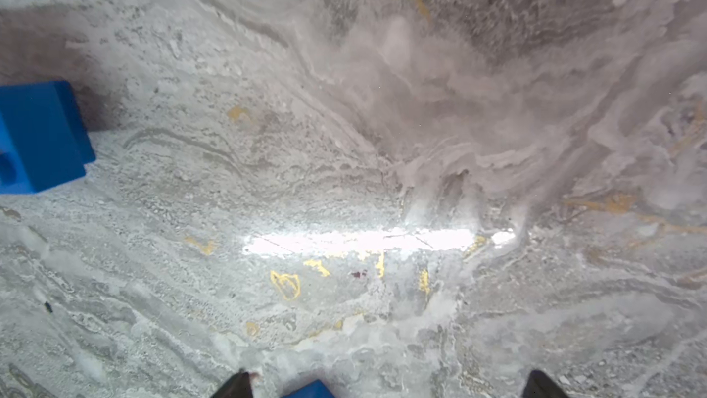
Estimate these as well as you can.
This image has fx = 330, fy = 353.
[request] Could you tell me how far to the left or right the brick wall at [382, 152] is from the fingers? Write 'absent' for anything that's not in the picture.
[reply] absent
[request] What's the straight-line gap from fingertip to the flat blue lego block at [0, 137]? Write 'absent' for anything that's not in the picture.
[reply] approx. 14 cm
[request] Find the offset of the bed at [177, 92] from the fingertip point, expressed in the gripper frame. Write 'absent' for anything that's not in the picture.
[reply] absent
